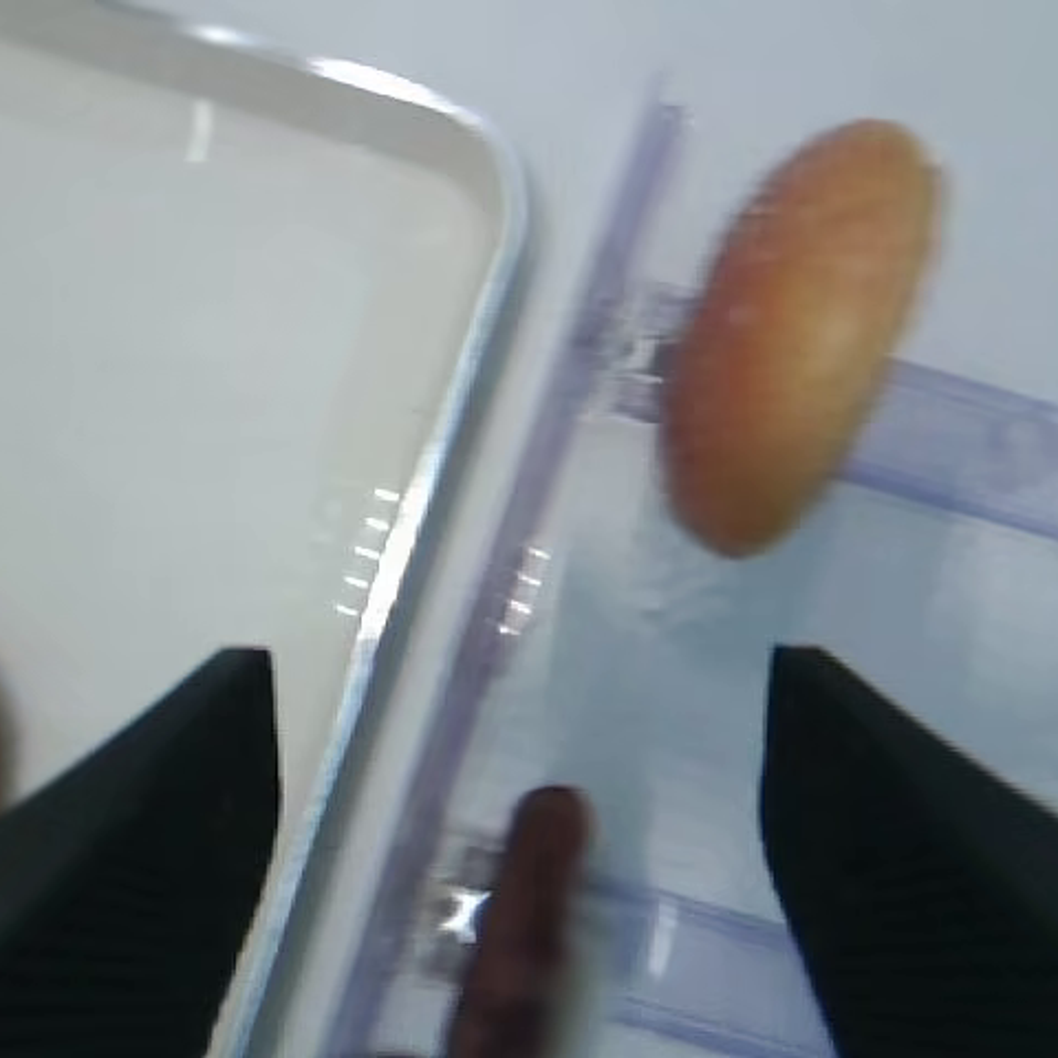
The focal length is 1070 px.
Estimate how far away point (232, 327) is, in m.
0.268
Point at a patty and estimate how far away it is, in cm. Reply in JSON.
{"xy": [519, 918], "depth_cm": 24.9}
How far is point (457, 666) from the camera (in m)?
0.268
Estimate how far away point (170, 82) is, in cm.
26.6
